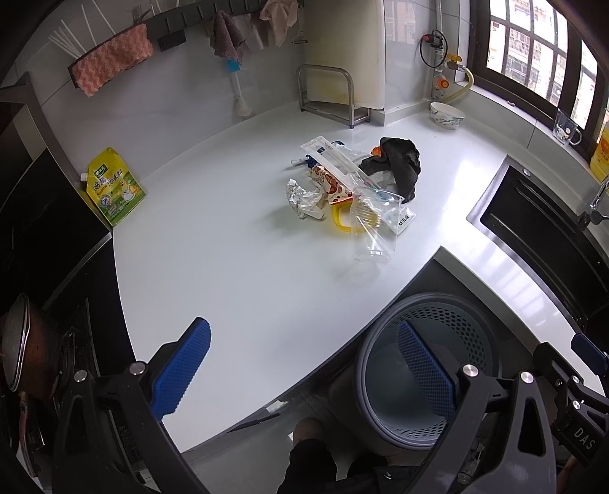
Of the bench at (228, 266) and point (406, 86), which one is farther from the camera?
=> Of point (406, 86) and the bench at (228, 266), the camera is farther from point (406, 86).
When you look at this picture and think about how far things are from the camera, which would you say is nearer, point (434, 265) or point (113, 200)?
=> Of the two, point (434, 265) and point (113, 200), the one nearest the camera is point (434, 265).
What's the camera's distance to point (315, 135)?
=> The range from the camera to point (315, 135) is 54.3 centimeters.
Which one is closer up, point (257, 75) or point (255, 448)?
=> Of point (257, 75) and point (255, 448), nearest the camera position is point (257, 75).
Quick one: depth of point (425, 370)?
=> Seen from the camera, point (425, 370) lies at a depth of 7.8 centimeters.
